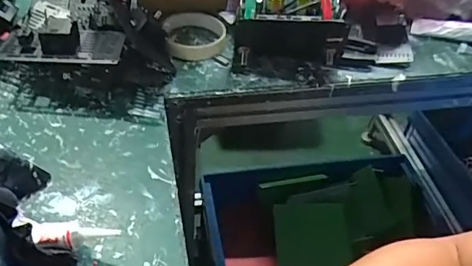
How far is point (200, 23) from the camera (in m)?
0.572
